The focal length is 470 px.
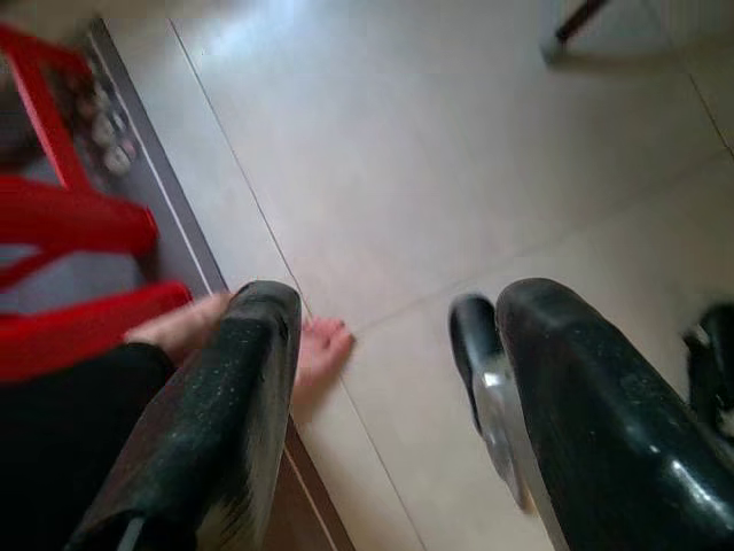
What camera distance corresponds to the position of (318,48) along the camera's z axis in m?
0.680

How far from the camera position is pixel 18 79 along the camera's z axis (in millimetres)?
601

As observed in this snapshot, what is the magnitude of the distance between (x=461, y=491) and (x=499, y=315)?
632mm

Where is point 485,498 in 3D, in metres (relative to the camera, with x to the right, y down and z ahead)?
(0.163, 0.313, 0.642)

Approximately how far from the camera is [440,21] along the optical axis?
2.106 ft

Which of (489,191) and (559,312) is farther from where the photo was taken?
(489,191)

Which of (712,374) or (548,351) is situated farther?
(712,374)

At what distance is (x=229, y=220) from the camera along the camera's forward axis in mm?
707

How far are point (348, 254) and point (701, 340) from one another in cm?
47.8

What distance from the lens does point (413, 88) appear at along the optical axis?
2.137 ft

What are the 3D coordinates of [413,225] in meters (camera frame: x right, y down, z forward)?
(0.063, -0.067, 0.655)

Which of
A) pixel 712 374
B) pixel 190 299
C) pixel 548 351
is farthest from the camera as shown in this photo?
pixel 190 299

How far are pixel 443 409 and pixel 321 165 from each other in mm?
388

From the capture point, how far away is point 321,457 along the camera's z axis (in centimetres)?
68.1

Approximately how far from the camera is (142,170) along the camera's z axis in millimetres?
737

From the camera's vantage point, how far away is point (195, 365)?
6.6cm

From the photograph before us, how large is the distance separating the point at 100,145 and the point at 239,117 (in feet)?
0.794

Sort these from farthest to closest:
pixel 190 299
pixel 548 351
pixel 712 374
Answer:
pixel 190 299
pixel 712 374
pixel 548 351

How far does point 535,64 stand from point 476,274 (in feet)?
0.956

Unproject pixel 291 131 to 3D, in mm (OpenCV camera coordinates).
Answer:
(-113, -210, 688)

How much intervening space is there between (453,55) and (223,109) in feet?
1.149

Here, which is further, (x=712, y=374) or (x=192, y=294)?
(x=192, y=294)

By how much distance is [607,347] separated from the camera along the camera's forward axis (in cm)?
6.7
